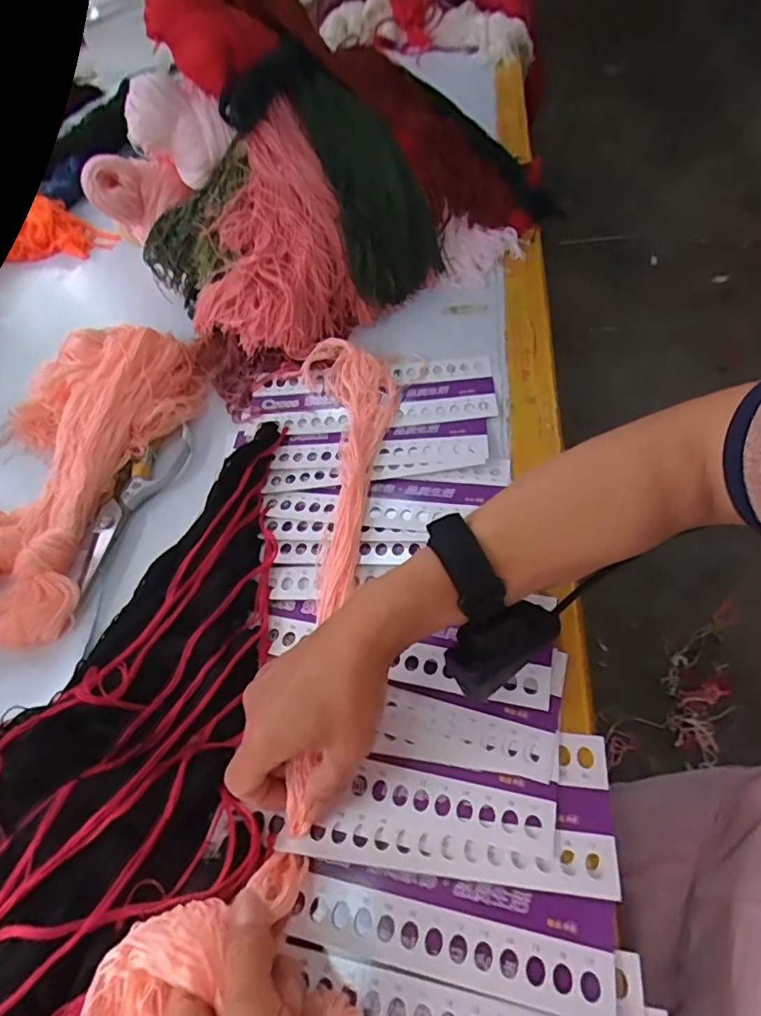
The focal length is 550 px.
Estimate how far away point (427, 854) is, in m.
0.318
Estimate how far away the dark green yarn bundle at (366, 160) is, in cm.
58.6
